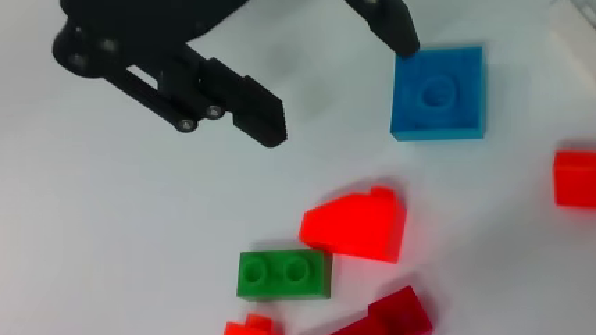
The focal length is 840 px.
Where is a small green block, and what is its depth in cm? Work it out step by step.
Pixel: (285, 273)
Opposite edges: (238, 275), (329, 275)
Span in the image = 329 - 238 = 91 px
Actual span ≈ 3.3 cm
Distance from the camera = focal length × actual span / span in the image = 840 × 3.3 / 91 = 30.5 cm
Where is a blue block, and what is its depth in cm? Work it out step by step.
Pixel: (439, 95)
Opposite edges: (394, 95), (485, 92)
Span in the image = √((485 - 394)² + (95 - 92)²) = 91 px
Actual span ≈ 3.3 cm
Distance from the camera = focal length × actual span / span in the image = 840 × 3.3 / 91 = 30.5 cm
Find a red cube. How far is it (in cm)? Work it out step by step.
Pixel: (578, 171)
Opposite edges: (580, 152), (580, 207)
Span in the image = 207 - 152 = 55 px
Actual span ≈ 1.8 cm
Distance from the camera = focal length × actual span / span in the image = 840 × 1.8 / 55 = 27.5 cm
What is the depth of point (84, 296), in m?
0.32
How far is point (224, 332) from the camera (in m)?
0.28
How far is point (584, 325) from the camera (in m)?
0.26
